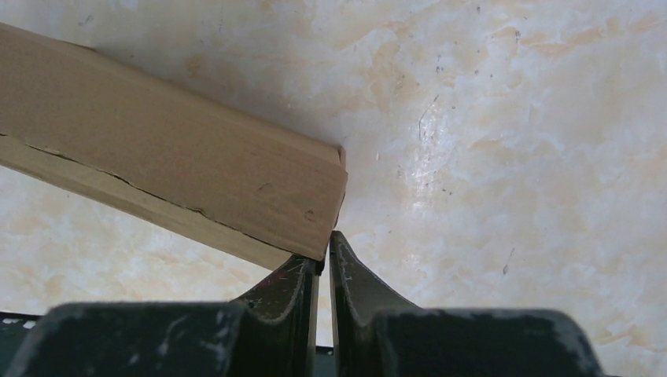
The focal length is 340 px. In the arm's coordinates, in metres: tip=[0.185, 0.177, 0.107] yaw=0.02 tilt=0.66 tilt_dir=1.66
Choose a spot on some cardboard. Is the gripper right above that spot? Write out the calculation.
Cardboard: pixel (112, 133)
Going straight down, the gripper lands at: (334, 191)
Gap right in the picture ≈ -0.083 m
Gap up in the picture ≈ 0.046 m
Picture right, in the arm's axes = (cos(yaw), sin(yaw)) = (cos(0.02), sin(0.02)) = (1.000, 0.020)
Picture up, in the arm's axes = (-sin(yaw), cos(yaw)) = (-0.020, 1.000)
Move = gap right × picture right + gap up × picture up = -0.083 × (1.000, 0.020) + 0.046 × (-0.020, 1.000) = (-0.084, 0.044) m
Target = tip + move = (0.185, 0.177) + (-0.084, 0.044) = (0.101, 0.221) m
Distance to move = √((-0.084)² + 0.044²) = 0.095 m
Lined up (within 0.02 m)? 0.095 ≥ 0.02, so no
